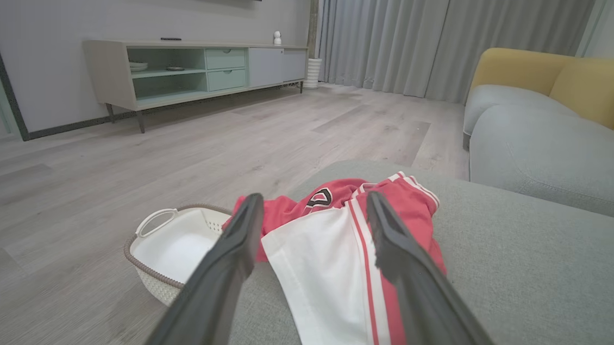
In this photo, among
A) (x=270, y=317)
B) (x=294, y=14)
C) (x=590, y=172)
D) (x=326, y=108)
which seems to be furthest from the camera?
(x=294, y=14)

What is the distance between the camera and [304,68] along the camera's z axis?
3.028m

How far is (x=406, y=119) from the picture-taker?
2366 mm

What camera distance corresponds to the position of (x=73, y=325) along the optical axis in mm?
564

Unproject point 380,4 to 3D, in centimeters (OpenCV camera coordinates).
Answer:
(95.2, -217.9, 340.7)

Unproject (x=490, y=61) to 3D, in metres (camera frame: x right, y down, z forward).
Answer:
(1.714, -1.048, 2.413)

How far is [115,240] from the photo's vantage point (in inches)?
31.94

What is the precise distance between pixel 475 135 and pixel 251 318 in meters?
1.493

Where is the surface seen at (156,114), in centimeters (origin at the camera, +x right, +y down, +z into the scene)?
(-111.2, -43.3, 197.9)

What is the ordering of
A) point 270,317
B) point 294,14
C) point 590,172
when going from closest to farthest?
point 270,317, point 590,172, point 294,14

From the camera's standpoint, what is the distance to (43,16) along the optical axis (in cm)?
132.7

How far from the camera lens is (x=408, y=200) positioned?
0.937ft

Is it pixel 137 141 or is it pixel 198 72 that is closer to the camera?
pixel 137 141

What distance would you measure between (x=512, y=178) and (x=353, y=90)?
3.152 m

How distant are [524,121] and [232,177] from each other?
48.87 inches

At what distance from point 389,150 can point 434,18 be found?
2552 mm

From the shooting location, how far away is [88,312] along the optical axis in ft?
1.950

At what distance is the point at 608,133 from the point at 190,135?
2027 millimetres

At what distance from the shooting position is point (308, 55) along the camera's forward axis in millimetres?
3021

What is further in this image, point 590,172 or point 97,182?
point 97,182

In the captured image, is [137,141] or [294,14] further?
[294,14]

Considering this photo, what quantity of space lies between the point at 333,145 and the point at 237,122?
0.761m

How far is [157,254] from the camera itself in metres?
0.639
